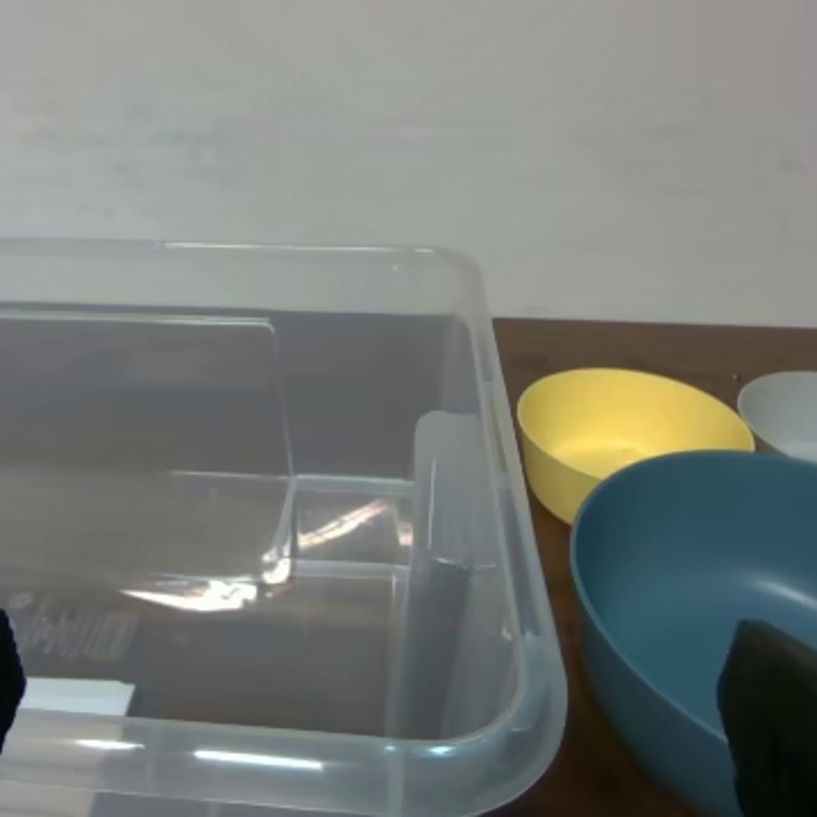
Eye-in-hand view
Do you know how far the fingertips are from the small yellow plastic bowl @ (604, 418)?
Around 0.390 metres, I'd say.

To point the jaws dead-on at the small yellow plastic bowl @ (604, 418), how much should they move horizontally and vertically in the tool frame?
Go 0.149 metres to the right and 0.124 metres down.

